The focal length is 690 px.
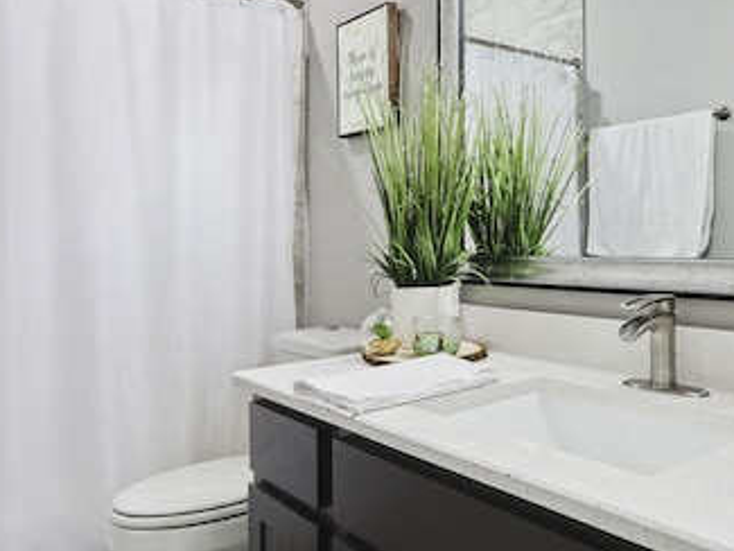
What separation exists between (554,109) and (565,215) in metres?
0.23

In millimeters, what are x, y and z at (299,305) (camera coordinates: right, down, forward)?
(-231, 101, 2487)

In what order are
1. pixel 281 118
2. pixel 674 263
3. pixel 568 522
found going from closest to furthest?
pixel 568 522
pixel 674 263
pixel 281 118

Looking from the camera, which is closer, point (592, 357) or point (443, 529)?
point (443, 529)

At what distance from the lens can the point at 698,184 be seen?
1183 mm

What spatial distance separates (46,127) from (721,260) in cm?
174

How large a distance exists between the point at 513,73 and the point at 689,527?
1.15 metres

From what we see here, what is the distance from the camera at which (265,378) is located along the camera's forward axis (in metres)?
1.41

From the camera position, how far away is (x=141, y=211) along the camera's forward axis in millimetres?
2087

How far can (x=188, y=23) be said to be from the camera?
2130 mm

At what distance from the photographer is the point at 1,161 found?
1.90 m

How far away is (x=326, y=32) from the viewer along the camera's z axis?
2278mm

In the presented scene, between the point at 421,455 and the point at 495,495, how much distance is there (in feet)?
0.43

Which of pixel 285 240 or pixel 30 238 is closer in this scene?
pixel 30 238

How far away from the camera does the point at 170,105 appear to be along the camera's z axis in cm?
212

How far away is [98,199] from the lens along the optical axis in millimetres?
2025

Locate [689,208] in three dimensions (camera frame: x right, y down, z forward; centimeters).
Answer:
(59, -12, 120)

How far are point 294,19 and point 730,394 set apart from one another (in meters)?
1.84

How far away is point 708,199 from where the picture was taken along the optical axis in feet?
3.84

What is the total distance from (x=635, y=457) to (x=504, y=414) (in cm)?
23

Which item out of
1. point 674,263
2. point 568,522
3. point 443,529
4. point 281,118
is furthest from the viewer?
point 281,118

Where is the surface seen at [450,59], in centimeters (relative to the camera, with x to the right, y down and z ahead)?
(22, -55, 171)

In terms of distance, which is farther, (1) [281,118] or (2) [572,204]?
(1) [281,118]
